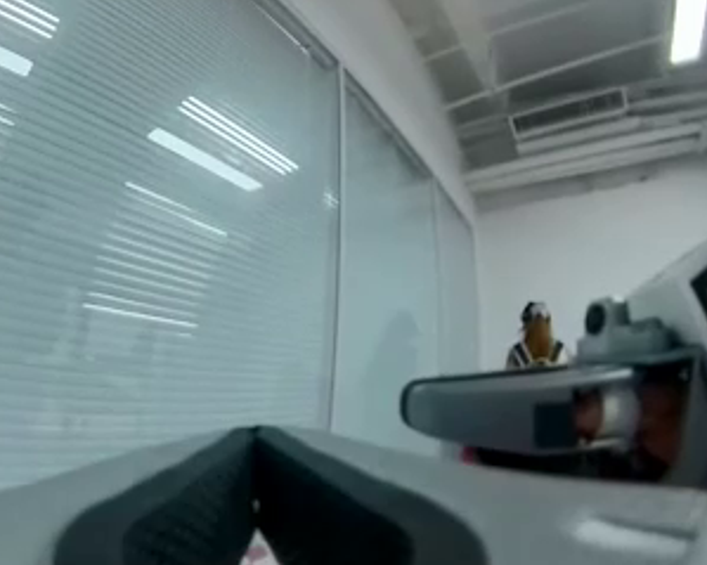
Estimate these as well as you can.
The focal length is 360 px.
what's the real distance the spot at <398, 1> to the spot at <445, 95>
1034 millimeters
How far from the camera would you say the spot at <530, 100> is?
3023 millimeters
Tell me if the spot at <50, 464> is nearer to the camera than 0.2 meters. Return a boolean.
false
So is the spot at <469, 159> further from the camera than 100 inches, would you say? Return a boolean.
true
